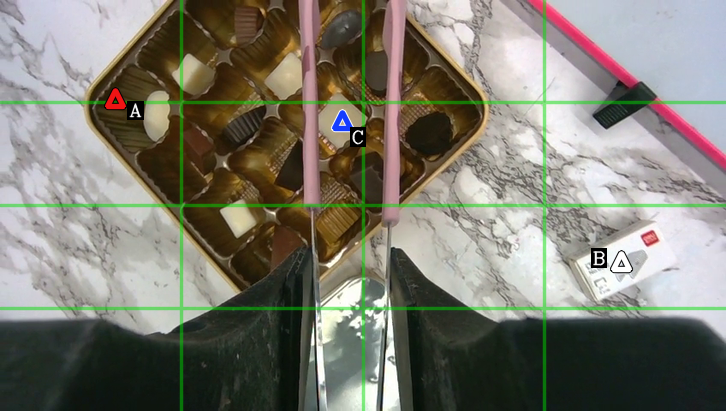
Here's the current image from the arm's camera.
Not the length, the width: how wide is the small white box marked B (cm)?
3.3
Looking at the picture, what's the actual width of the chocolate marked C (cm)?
2.5
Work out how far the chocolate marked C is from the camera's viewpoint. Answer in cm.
23.5
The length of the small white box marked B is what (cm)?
5.7
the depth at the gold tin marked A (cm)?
23.6
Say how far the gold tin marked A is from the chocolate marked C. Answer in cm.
14.7
